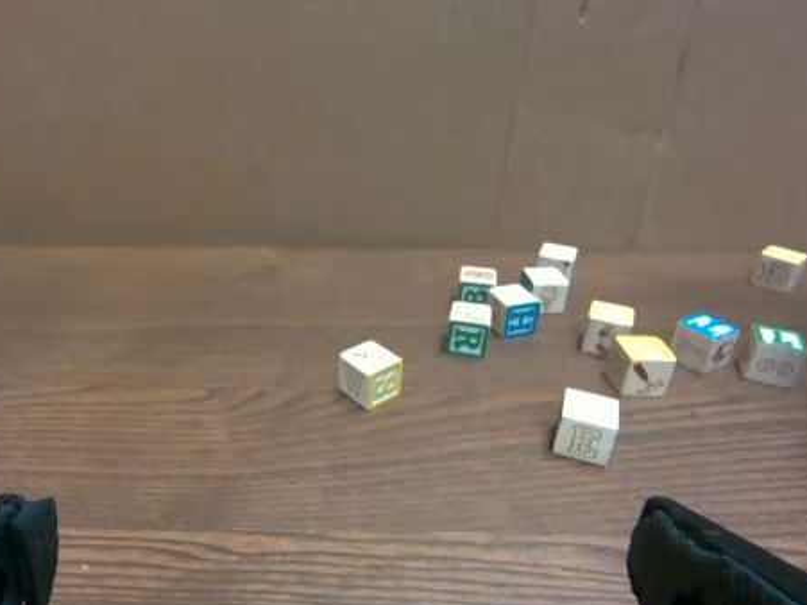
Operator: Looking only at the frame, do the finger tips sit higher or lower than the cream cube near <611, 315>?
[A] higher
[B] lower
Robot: [B]
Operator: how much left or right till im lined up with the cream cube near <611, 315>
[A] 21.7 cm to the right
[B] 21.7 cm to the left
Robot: [A]
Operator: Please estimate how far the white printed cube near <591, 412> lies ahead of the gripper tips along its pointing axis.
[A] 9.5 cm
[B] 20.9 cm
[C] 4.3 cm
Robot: [B]
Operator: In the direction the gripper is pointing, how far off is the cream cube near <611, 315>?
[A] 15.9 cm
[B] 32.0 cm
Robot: [B]
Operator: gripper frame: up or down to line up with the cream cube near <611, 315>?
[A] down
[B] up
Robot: [A]
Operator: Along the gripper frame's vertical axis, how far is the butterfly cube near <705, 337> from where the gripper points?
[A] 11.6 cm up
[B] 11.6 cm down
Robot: [B]
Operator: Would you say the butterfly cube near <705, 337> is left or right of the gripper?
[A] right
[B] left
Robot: [A]
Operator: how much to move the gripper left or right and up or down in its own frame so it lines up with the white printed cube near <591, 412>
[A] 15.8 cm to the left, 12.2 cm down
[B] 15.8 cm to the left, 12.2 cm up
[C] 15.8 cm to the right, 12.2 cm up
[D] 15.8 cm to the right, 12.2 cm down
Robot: [D]
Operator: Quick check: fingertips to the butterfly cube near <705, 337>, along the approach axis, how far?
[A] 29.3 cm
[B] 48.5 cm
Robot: [A]
